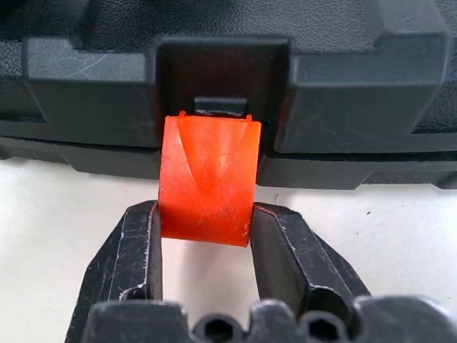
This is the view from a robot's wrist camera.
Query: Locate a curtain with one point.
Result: I'd need a view that shows the curtain, and this one doesn't.
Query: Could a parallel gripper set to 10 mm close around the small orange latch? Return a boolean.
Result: false
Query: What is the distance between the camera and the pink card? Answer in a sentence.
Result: I don't see any pink card in this image.
